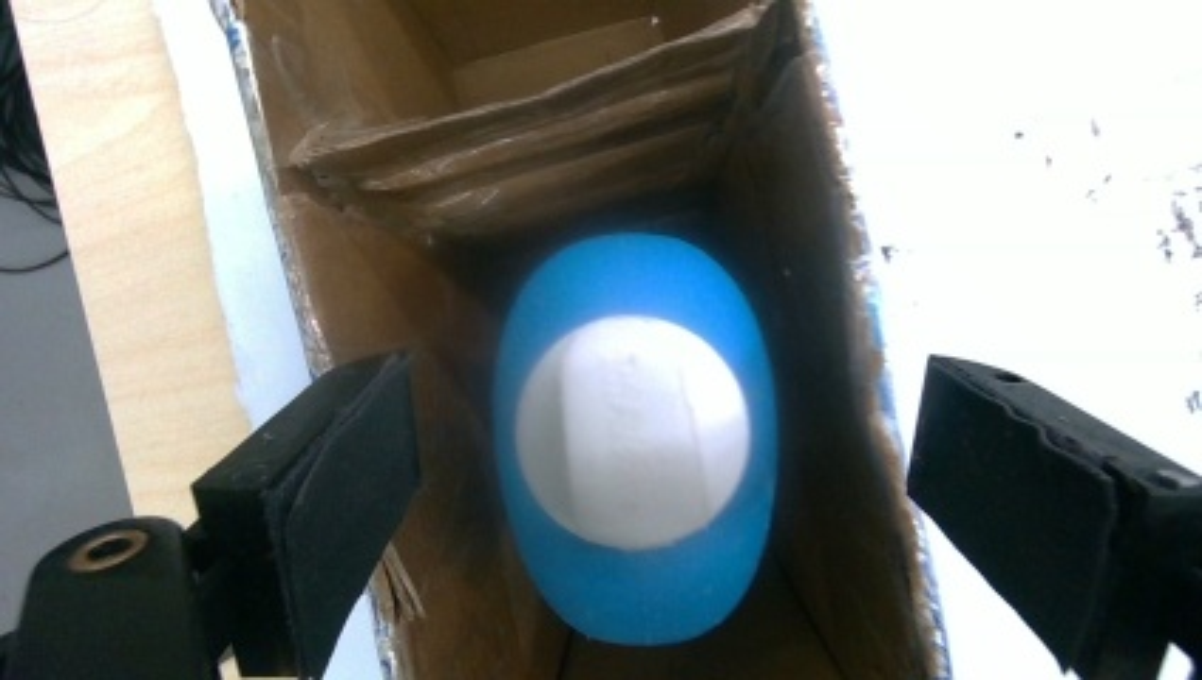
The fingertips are 17.3 centimeters off the tabletop.
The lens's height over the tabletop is 28.6 centimeters.
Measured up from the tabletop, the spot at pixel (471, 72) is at 1.7 centimeters.
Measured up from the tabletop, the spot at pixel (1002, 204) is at 0.0 centimeters.
